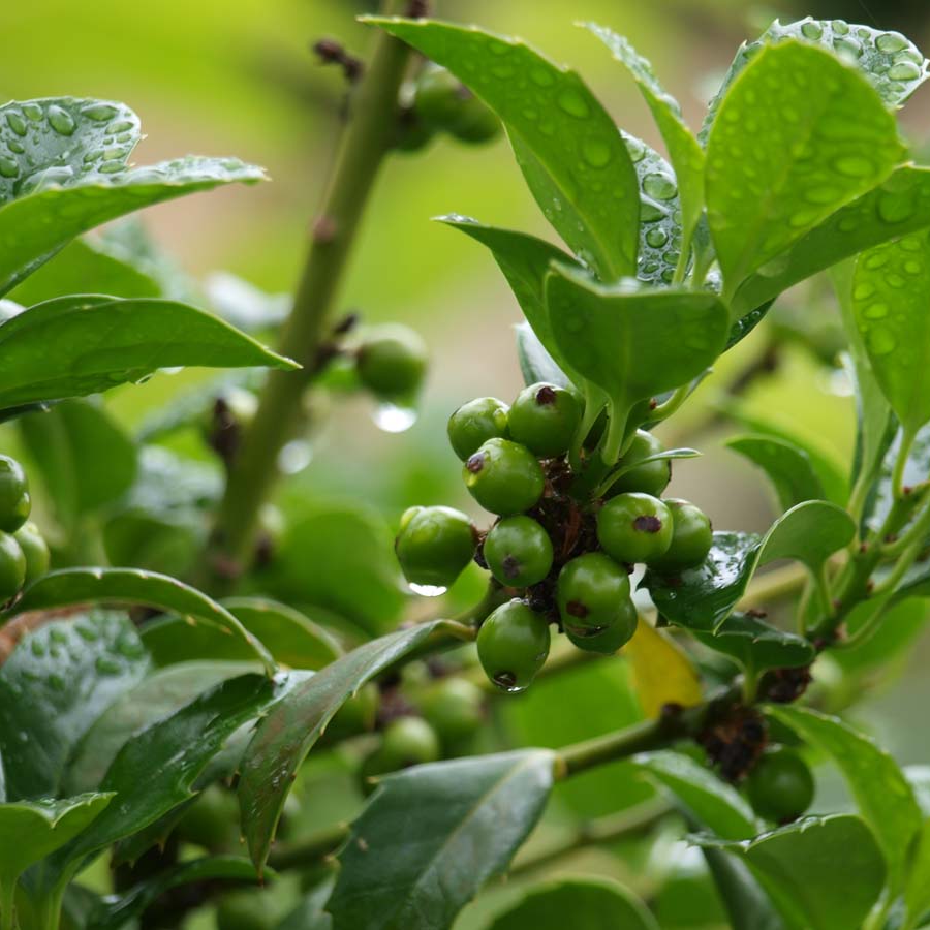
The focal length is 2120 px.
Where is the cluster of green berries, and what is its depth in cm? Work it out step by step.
Location: (549, 529)
Edges: (450, 442), (636, 614)
Size in the image = √((636 − 450)² + (614 − 442)²) = 253 px
Physical size ≈ 2.5 cm
Depth = focal length × physical size / size in the image = 2120 × 2.5 / 253 = 20.9 cm
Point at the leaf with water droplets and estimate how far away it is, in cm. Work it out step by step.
Location: (547, 135)
Edges: (435, 21), (633, 272)
Size in the image = √((633 − 435)² + (272 − 21)²) = 320 px
Physical size ≈ 3.1 cm
Depth = focal length × physical size / size in the image = 2120 × 3.1 / 320 = 20.5 cm
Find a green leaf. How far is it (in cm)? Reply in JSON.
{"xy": [887, 222], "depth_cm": 20.0}
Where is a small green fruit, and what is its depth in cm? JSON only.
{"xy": [514, 645], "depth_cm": 21.0}
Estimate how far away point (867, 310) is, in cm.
22.7
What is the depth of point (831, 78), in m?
0.184
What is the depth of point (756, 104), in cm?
19.1
